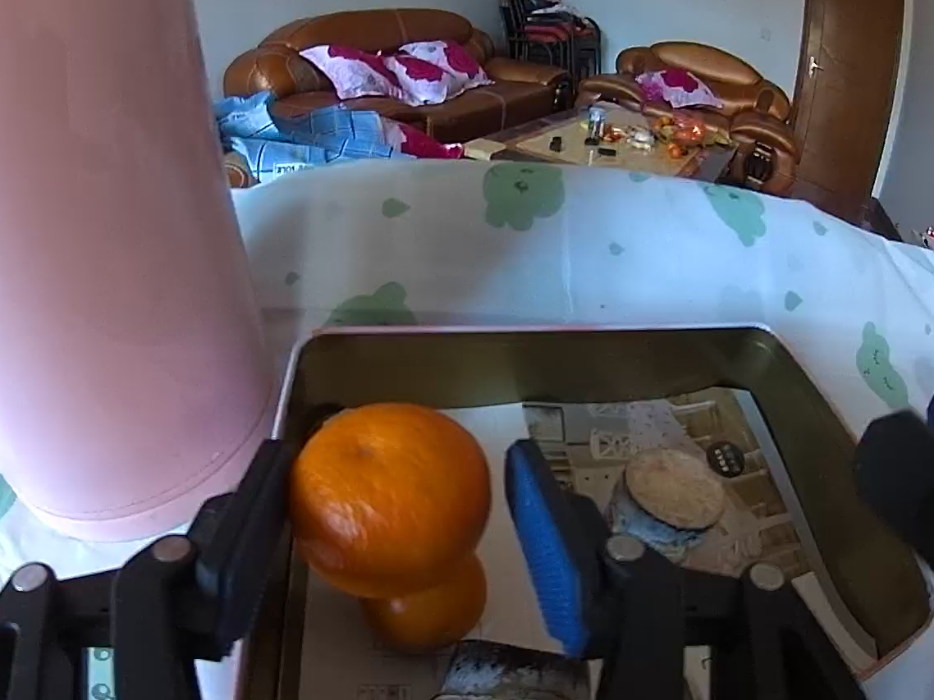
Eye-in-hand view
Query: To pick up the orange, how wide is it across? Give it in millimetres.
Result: About 42 millimetres.
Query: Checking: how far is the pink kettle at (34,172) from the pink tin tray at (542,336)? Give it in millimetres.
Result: About 170 millimetres.
